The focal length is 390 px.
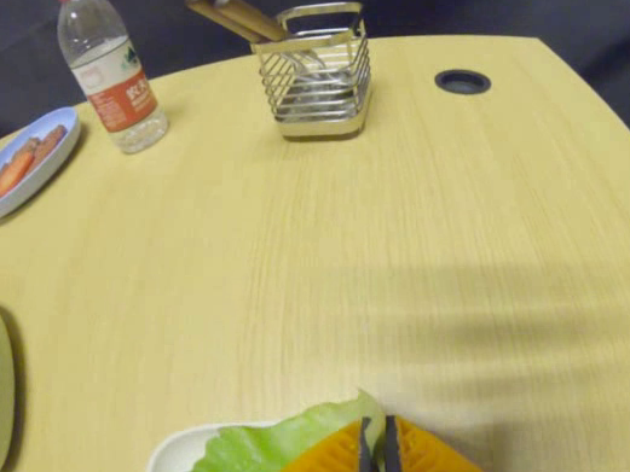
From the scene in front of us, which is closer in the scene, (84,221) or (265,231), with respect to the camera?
(265,231)

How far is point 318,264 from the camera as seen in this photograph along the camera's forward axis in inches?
9.33

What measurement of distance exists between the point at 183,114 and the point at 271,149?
0.162m

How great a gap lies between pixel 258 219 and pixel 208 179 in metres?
0.078

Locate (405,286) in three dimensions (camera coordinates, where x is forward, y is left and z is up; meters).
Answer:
(0.213, -0.051, -0.033)

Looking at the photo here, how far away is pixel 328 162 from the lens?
0.298 m

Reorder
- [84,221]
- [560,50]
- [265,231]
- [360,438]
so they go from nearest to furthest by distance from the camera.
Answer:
[360,438] < [265,231] < [84,221] < [560,50]

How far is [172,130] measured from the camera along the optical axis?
1.278 feet

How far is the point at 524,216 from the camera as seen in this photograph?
226 mm

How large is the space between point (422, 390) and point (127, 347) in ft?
0.607

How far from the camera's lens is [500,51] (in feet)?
1.248

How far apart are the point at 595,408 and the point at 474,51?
43.7 centimetres

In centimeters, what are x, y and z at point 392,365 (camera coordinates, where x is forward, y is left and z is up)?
(18.5, -3.8, -7.5)

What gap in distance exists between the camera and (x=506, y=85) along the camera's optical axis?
1.073 feet

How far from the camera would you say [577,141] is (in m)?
0.260

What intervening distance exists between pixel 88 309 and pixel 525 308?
0.296 metres

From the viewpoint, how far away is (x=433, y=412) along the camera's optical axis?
0.536ft

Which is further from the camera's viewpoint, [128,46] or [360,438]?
[128,46]

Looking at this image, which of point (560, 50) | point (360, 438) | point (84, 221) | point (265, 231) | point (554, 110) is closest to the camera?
point (360, 438)

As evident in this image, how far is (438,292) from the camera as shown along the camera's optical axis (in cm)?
20.6

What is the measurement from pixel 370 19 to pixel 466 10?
161 mm

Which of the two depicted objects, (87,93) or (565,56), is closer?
(87,93)

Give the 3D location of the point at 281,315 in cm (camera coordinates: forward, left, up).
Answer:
(22.0, 2.0, -5.2)
